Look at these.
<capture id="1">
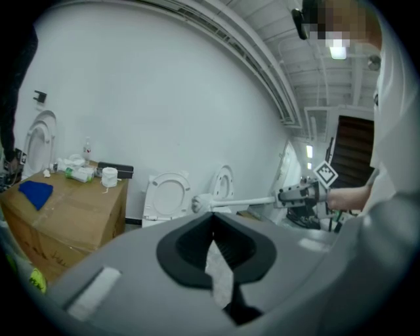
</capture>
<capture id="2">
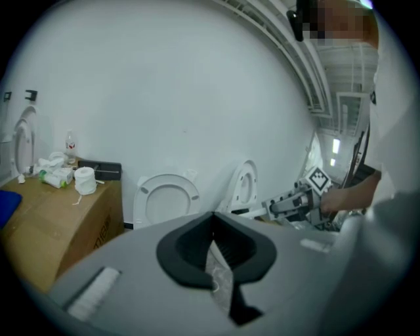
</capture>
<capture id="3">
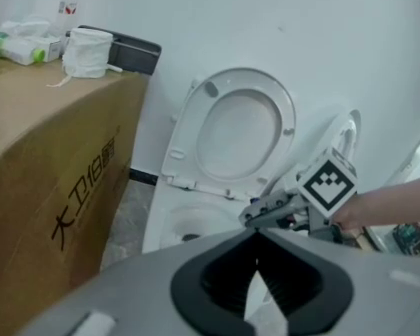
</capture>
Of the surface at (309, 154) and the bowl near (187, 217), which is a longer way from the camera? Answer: The surface at (309, 154).
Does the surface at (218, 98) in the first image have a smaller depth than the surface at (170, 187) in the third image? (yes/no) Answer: No.
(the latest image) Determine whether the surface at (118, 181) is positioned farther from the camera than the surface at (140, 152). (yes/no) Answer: No.
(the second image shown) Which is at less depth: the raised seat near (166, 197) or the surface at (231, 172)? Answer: The raised seat near (166, 197).
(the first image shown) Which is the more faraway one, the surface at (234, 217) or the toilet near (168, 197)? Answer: The toilet near (168, 197).
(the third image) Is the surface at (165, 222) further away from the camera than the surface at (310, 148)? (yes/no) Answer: No.
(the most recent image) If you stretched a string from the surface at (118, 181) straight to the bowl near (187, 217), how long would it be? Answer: 38.5 cm.
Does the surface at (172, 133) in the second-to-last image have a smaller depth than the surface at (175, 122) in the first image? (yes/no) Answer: Yes.
